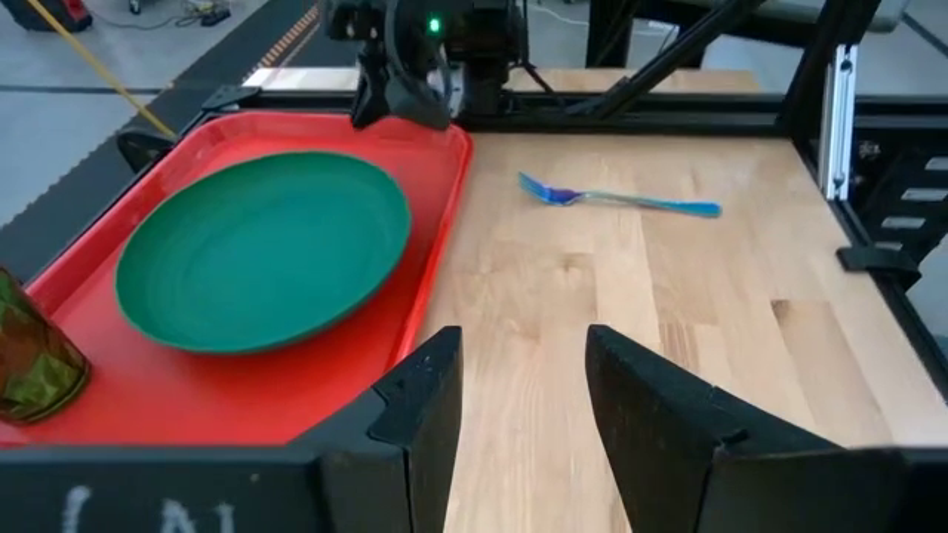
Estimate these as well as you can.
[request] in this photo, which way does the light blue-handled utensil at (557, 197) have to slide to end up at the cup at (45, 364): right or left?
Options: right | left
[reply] left
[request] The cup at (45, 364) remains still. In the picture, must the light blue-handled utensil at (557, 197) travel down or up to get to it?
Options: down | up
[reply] down
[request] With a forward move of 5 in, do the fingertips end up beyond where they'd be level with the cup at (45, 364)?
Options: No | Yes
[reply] No
